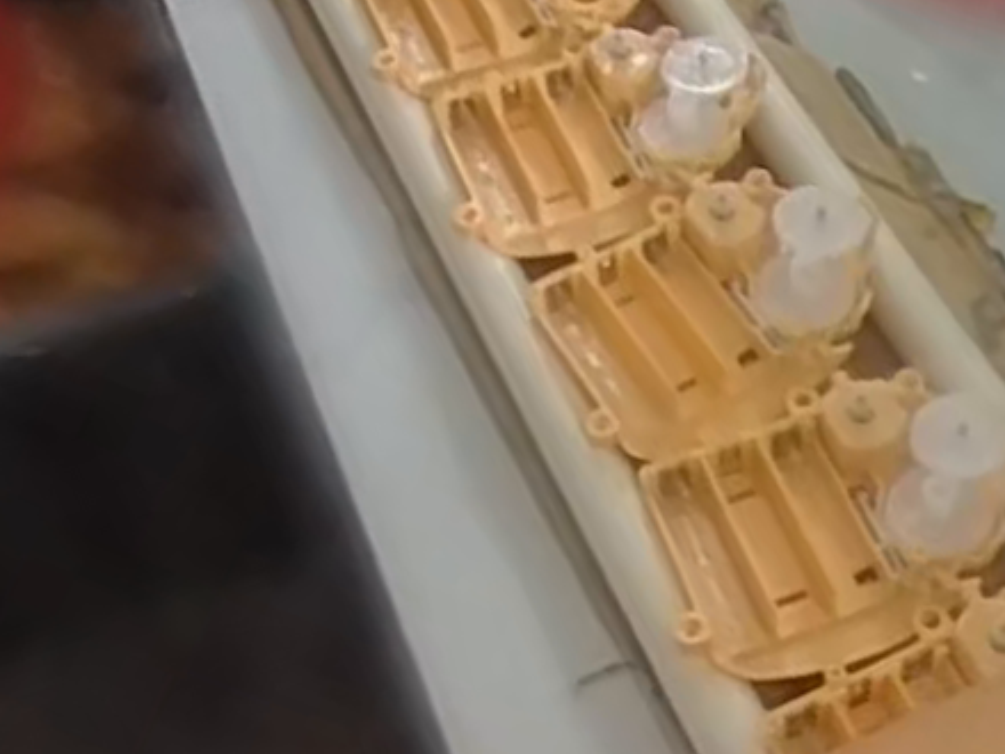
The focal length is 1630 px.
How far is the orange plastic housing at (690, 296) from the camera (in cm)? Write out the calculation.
Endpoints: (572, 383), (872, 234)
True span ≈ 9.6 cm
Span in the image = √((872 - 572)² + (383 - 234)²) = 335 px
Depth = focal length × true span / span in the image = 1630 × 9.6 / 335 = 46.7 cm
